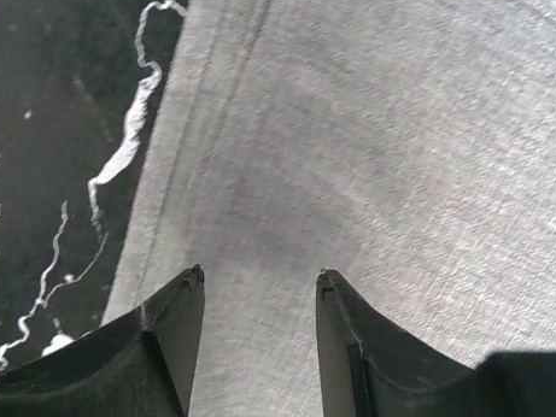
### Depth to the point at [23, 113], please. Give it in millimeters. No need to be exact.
That's 182 mm.

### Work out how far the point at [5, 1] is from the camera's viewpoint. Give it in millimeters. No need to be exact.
Roughly 168 mm from the viewpoint.

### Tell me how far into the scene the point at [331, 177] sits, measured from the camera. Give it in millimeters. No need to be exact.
I'd estimate 165 mm.

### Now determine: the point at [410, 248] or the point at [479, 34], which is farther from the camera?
the point at [410, 248]

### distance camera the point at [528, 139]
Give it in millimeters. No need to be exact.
Estimated at 147 mm.

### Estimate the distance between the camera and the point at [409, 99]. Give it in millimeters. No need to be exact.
151 mm or so.

